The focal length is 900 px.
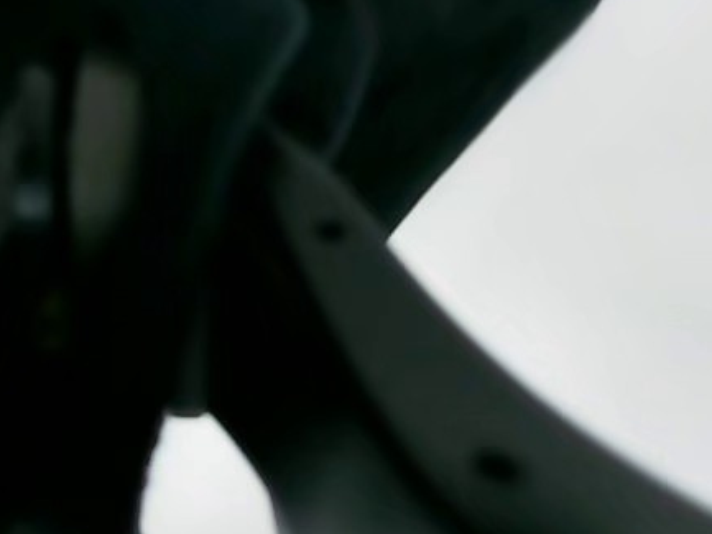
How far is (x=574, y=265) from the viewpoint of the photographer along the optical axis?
0.303 metres

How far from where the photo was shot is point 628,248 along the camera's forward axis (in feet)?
1.007

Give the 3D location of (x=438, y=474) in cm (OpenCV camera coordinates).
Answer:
(0.5, 1.3, 6.2)

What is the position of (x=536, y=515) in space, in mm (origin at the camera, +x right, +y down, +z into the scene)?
(10, 14, 60)

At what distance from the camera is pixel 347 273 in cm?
8.2

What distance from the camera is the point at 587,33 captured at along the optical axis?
0.991ft

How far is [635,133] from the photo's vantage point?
0.307 m

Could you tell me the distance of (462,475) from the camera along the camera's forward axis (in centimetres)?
6.2

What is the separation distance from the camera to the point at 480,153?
0.296 metres

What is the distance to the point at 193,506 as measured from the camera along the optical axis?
0.279m

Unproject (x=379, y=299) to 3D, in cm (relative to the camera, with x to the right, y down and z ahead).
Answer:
(0.1, 0.3, 7.9)

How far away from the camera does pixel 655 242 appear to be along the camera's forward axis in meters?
0.309
